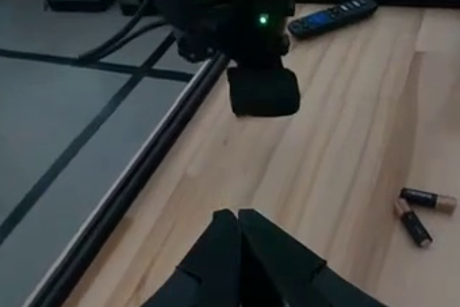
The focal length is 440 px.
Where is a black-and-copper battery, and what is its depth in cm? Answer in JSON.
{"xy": [417, 230], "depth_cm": 40.2}
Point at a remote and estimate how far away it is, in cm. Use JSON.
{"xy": [347, 14], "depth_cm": 66.3}
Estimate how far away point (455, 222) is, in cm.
40.7
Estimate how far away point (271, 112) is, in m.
0.41
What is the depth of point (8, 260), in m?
1.57
